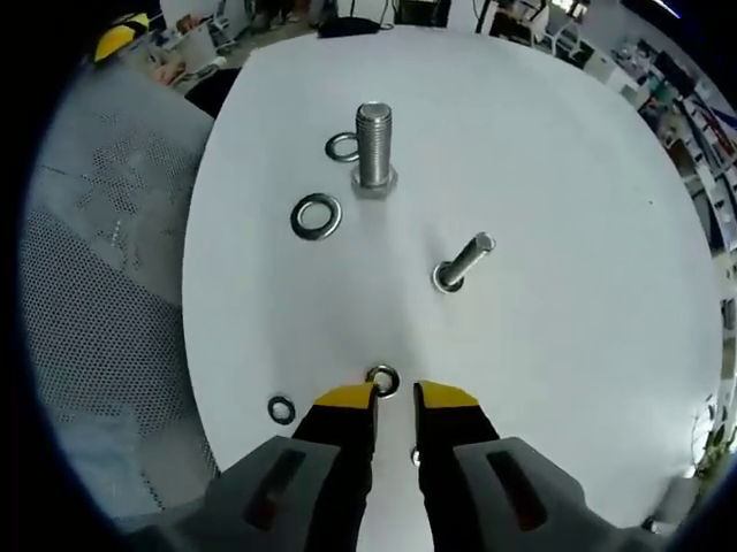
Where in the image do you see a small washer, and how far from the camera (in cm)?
[382,380], 13.3 cm

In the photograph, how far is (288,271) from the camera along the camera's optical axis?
0.15 m

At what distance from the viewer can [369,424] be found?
0.07m

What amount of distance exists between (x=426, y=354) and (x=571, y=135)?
1.075ft

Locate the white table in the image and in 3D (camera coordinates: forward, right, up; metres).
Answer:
(553, 173), at (0.182, 0.166, 0.102)

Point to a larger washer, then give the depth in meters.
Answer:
[316,215], 0.160 meters

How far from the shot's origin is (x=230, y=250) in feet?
0.50

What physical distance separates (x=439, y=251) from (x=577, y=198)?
16.8cm

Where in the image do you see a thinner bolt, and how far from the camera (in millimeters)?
[463, 262], 108 millimeters

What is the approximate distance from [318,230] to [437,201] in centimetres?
8.5

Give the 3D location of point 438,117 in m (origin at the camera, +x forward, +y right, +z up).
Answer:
(0.193, 0.050, 0.152)

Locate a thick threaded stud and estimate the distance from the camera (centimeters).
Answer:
(372, 144), 11.9 centimeters

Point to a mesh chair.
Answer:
(104, 288)

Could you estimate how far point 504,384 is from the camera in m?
0.13

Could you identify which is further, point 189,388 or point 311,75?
point 311,75

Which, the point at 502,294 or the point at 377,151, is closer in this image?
the point at 377,151

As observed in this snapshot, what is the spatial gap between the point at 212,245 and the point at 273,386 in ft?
0.38

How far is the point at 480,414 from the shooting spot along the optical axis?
0.07 m

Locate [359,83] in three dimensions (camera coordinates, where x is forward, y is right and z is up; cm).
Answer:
(20.9, -2.8, 21.7)

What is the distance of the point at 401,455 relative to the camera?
12.0 centimetres

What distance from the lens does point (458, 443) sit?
0.06 meters

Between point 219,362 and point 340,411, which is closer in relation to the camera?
point 340,411

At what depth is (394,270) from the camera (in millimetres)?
151
